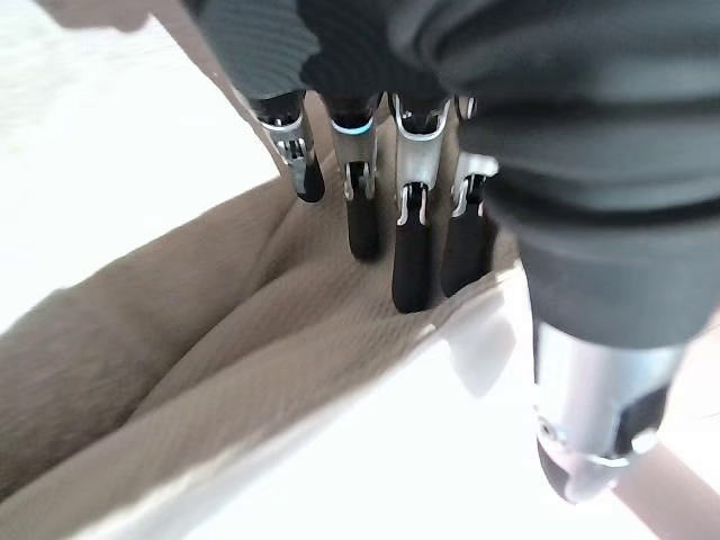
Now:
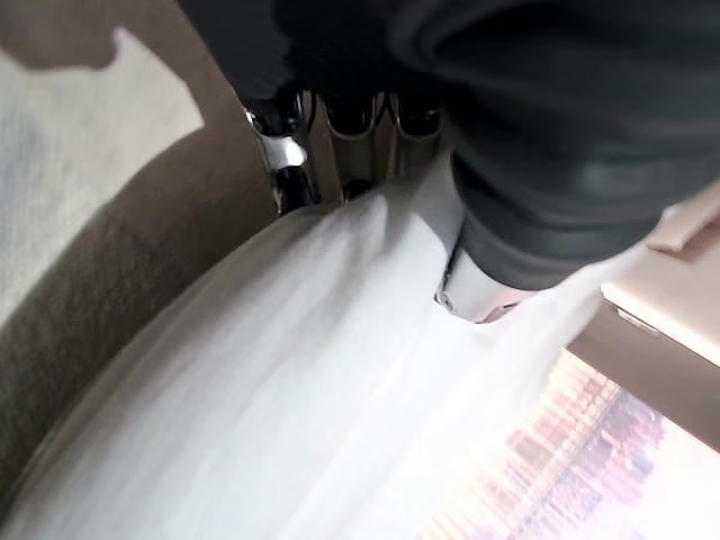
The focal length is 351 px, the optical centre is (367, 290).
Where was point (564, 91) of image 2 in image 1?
on the gripper
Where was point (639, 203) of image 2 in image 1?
on the gripper
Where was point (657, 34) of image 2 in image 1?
on the gripper
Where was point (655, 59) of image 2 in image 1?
on the gripper
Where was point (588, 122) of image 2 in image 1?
on the gripper
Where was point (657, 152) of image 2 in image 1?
on the gripper
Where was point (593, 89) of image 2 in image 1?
on the gripper
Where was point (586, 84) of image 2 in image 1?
on the gripper
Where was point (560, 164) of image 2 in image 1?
on the gripper
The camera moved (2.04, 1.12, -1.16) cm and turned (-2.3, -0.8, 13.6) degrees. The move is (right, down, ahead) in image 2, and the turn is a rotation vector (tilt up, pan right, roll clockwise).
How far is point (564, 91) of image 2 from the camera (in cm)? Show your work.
Match in image 1: it moves with the camera, so can't triangulate
Depth by eye ~ 4.7 cm
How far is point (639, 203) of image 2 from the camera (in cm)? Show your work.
Match in image 1: it moves with the camera, so can't triangulate
Depth by eye ~ 5.6 cm
